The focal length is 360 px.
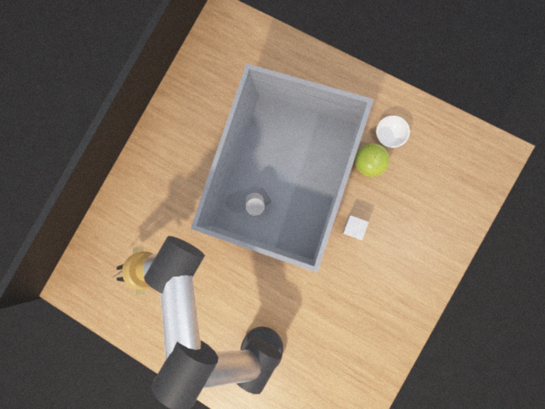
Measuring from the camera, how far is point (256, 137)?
38.75 inches

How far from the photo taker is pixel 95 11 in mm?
1826

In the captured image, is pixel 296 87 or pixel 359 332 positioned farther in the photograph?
pixel 359 332

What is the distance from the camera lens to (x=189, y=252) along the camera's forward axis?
0.670 m

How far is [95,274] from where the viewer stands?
1.006m

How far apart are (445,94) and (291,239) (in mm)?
1154

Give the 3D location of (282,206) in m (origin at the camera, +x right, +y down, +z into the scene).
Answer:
(0.026, 0.006, 0.964)

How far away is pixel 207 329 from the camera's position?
3.166 feet

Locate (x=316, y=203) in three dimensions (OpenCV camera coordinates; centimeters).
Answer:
(11.7, -0.3, 95.6)

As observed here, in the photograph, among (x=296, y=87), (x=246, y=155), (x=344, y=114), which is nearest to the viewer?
(x=296, y=87)

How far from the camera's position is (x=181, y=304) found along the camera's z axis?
653 mm

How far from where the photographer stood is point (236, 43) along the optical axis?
101.1 cm

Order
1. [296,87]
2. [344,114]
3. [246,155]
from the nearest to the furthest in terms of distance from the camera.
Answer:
[296,87]
[344,114]
[246,155]

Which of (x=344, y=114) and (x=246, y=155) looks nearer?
(x=344, y=114)

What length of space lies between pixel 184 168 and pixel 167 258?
39.4 cm

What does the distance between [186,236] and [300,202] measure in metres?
0.326

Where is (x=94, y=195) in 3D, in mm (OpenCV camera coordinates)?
(-501, -26, 1012)

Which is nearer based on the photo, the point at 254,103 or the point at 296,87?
the point at 296,87

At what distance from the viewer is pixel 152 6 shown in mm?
1797

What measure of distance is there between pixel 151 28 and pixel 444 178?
828 mm

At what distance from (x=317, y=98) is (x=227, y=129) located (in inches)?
9.21

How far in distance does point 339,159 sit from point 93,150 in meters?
0.633

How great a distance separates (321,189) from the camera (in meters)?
0.957
